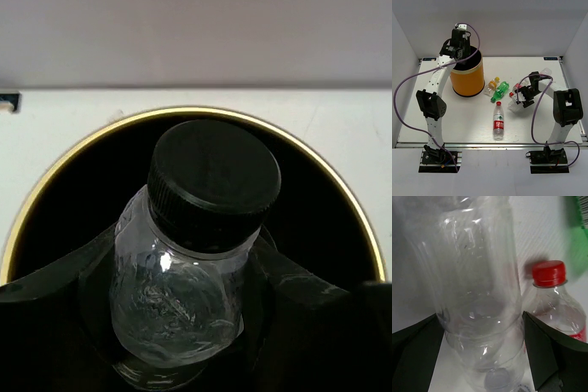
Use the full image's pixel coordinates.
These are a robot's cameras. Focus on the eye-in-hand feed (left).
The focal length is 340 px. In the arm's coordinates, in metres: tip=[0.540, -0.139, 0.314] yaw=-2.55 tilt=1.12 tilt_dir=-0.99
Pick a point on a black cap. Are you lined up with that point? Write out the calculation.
Black cap: pixel (216, 172)
Spot straight below the gripper: (183, 228)
Error right in the picture ~ 0.011 m
Error up in the picture ~ 0.005 m
Picture right, in the arm's axes = (cos(yaw), sin(yaw)) = (cos(-2.55), sin(-2.55)) = (-0.830, -0.558)
Picture up, in the arm's axes = (-sin(yaw), cos(yaw)) = (0.558, -0.830)
Move = error right * picture right + error up * picture up = 0.011 * (-0.830, -0.558) + 0.005 * (0.558, -0.830) = (-0.006, -0.010) m
Goal = tip + move = (0.540, -0.139) + (-0.006, -0.010) = (0.534, -0.149) m
Distance to move = sqrt((-0.006)**2 + (-0.010)**2) = 0.012 m
Lined up (within 0.02 m)? 0.012 < 0.02, so yes
